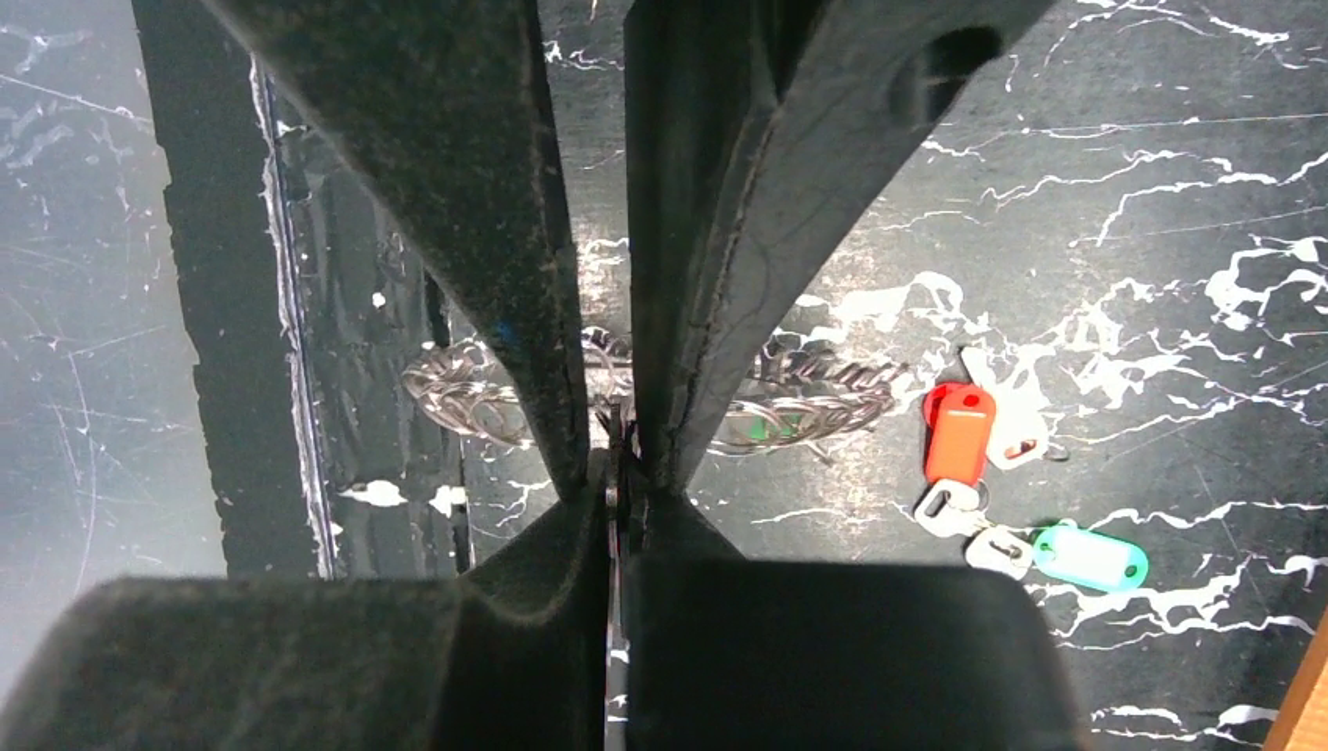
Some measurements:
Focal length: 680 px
Is the red-headed key at x=965, y=413's width under 0.04 m?
A. Yes
B. No
A
What's the z-distance of the red-headed key at x=965, y=413 from the camera?
A. 0.589 m
B. 0.269 m
C. 0.398 m
B
What's the overall length of the red-headed key at x=965, y=413?
A. 0.040 m
B. 0.006 m
C. 0.012 m
D. 0.022 m
A
